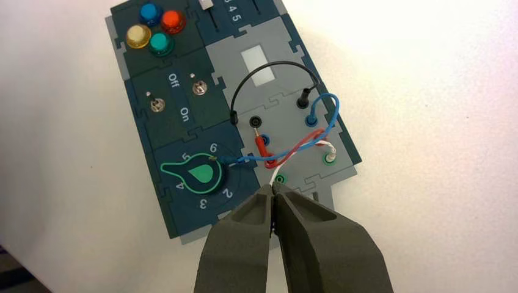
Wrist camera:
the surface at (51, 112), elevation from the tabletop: 0.000 meters
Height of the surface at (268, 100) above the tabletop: 0.086 meters
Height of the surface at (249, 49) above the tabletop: 0.086 meters
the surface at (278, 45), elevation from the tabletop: 0.086 meters
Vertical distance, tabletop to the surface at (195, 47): 0.086 meters
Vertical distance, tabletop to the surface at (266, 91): 0.086 meters
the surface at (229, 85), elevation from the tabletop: 0.086 meters
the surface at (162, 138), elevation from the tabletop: 0.086 meters
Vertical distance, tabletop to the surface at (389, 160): 0.000 meters
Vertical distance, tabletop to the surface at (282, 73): 0.086 meters
